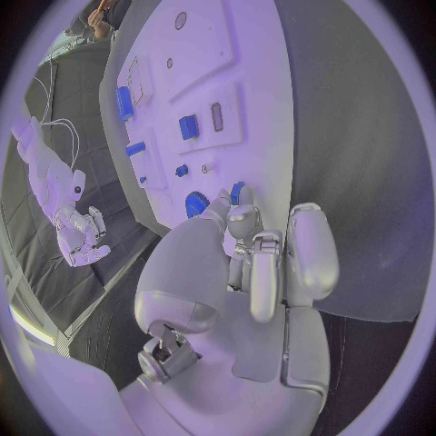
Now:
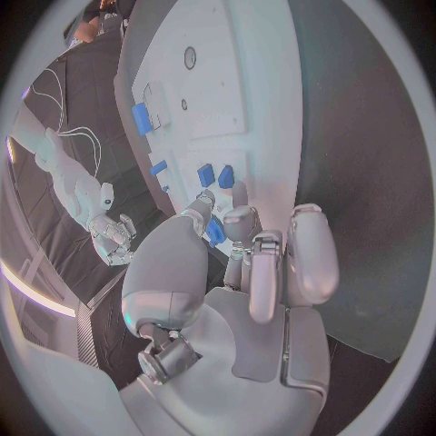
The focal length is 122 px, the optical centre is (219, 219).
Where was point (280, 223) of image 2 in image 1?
[280, 162]
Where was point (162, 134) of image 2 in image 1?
[142, 114]
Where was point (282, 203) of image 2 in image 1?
[281, 131]
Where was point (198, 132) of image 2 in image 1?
[182, 84]
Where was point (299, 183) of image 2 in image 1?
[294, 104]
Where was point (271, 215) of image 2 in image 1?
[268, 155]
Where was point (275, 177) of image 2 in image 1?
[268, 101]
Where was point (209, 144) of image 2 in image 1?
[193, 96]
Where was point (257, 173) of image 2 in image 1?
[248, 105]
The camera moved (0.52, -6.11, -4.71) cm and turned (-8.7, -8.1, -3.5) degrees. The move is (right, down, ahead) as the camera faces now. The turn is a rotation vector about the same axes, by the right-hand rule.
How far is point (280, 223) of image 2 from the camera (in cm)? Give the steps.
Match in image 1: (280, 162)
Lens distortion: too large to triangulate
Depth by eye ≈ 13.9 cm
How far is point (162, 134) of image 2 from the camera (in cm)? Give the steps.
Match in image 1: (142, 114)
Lens distortion: too large to triangulate
Depth by eye ≈ 22.7 cm
